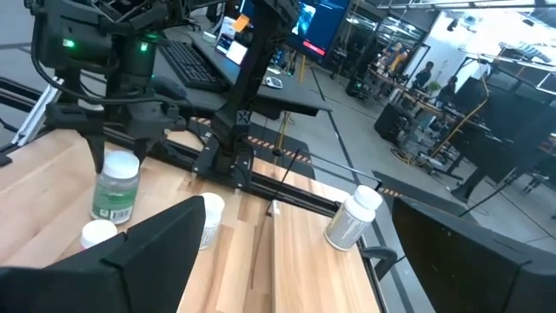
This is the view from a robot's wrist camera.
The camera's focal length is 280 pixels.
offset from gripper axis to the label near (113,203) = left: 262 mm / down: 161 mm
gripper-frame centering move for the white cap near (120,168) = left: 242 mm / down: 104 mm
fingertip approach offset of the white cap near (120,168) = 289 mm
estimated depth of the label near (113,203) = 433 mm
